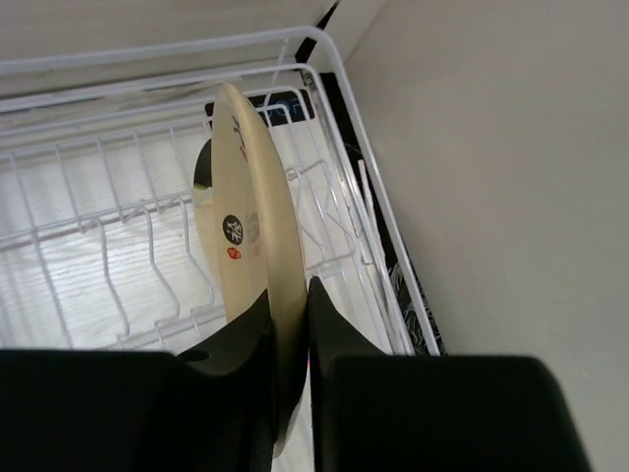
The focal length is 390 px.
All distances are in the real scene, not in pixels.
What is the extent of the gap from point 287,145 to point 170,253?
0.515ft

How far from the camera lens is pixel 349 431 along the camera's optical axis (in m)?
0.029

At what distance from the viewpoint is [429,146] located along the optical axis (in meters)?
0.376

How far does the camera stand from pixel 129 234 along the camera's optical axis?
0.337 meters

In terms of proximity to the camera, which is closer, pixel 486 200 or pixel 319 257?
pixel 486 200

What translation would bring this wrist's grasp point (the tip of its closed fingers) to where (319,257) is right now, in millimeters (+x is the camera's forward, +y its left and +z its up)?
(245, -11, 1)

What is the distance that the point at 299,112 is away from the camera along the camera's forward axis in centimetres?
40.2

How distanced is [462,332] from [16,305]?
16.55 inches

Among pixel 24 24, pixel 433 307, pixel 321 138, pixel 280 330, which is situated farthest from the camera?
pixel 433 307

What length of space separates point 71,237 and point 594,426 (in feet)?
1.503

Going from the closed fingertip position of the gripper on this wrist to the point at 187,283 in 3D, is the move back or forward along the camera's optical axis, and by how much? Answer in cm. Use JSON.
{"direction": "forward", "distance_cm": 19.9}

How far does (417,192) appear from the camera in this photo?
0.415 m

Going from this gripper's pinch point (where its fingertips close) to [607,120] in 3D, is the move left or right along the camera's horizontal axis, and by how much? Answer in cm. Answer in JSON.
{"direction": "right", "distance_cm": 18.3}

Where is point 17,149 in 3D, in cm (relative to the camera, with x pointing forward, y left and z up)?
(31.6, 24.7, 7.6)

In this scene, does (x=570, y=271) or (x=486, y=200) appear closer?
(x=570, y=271)

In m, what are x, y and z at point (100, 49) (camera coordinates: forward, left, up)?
(0.310, 0.175, 0.157)

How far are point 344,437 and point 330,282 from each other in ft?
1.206

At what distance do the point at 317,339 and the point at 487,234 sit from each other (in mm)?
305

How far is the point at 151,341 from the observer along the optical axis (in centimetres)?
33.2

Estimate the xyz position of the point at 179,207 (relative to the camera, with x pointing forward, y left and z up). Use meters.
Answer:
(0.354, 0.125, 0.031)

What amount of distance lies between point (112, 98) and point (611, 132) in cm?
38.5

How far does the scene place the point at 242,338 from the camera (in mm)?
85

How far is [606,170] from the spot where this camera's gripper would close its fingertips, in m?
0.218

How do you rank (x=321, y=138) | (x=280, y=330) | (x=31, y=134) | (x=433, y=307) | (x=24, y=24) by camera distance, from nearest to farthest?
(x=280, y=330), (x=24, y=24), (x=31, y=134), (x=321, y=138), (x=433, y=307)

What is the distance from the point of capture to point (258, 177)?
4.44 inches

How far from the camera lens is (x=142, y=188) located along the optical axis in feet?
1.134

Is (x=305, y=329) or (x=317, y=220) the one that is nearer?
(x=305, y=329)
